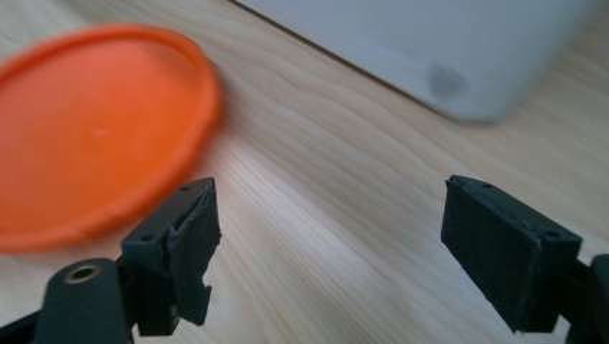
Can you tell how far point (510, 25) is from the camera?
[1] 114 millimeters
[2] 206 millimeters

1

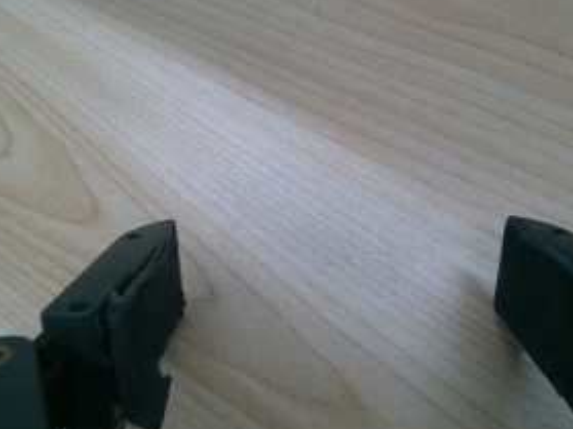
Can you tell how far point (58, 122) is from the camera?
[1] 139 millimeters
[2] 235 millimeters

1

